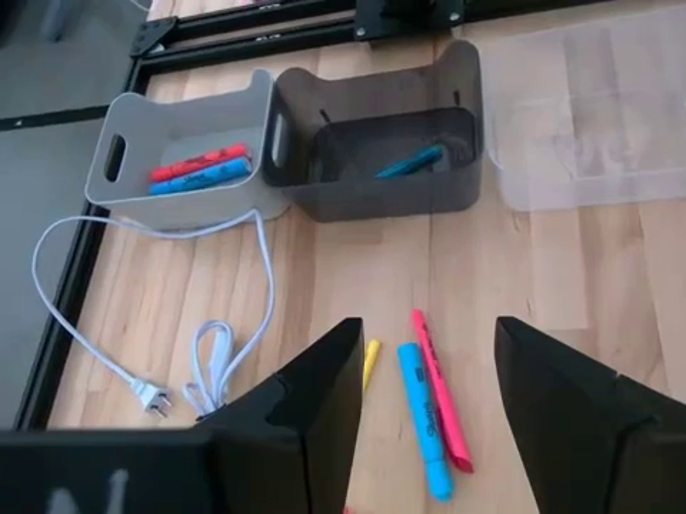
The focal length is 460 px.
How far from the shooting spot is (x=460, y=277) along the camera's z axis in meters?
0.408

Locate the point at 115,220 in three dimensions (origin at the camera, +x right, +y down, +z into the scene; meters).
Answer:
(-0.259, -0.042, 0.559)

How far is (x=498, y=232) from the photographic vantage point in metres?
0.412

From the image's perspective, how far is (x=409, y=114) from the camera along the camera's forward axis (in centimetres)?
49.2

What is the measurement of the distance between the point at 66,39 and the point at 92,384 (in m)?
2.454

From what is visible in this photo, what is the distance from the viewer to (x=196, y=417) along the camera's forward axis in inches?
17.41

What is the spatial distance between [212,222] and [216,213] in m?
0.026

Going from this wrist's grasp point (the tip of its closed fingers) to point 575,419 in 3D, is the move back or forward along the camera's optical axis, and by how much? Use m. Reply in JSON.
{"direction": "back", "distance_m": 0.041}

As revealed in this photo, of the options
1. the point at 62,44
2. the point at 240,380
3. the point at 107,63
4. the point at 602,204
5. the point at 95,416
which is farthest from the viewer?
the point at 62,44

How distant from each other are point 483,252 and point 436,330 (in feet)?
0.274

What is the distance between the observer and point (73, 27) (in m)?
2.384

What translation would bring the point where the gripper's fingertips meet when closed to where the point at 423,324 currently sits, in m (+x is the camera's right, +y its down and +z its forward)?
(0.049, 0.039, 0.288)

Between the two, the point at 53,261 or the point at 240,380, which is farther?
the point at 53,261

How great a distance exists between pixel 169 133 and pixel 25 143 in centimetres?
201.6

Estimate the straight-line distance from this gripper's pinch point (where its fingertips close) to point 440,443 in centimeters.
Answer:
28.0

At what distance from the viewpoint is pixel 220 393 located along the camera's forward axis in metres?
0.412

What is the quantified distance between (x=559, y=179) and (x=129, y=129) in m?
0.460

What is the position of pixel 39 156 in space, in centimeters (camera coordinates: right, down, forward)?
(-128.6, -43.0, 210.6)

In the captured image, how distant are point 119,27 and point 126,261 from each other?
2.188 m

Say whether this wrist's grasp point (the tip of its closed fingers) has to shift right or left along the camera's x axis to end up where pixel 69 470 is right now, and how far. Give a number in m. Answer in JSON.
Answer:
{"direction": "left", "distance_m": 0.043}

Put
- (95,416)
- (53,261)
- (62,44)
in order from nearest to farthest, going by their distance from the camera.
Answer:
(95,416), (53,261), (62,44)

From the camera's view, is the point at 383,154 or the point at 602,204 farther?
the point at 383,154

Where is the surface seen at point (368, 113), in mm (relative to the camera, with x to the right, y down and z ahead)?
(28, -155, 501)

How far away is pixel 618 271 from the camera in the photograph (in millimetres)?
363

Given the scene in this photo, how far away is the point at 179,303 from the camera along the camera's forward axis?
0.498 metres

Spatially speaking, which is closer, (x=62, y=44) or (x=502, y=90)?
(x=502, y=90)

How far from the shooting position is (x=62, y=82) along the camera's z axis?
2251mm
